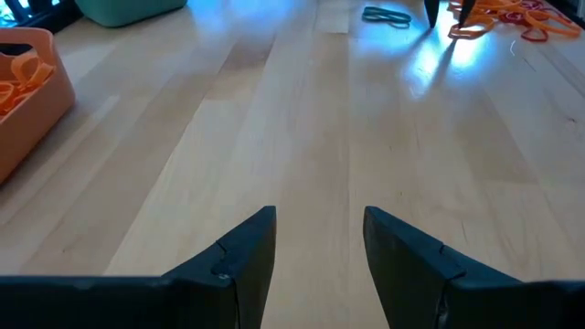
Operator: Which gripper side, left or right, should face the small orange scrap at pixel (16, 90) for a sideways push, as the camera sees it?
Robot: left
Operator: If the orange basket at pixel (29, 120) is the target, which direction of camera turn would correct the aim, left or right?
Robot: left
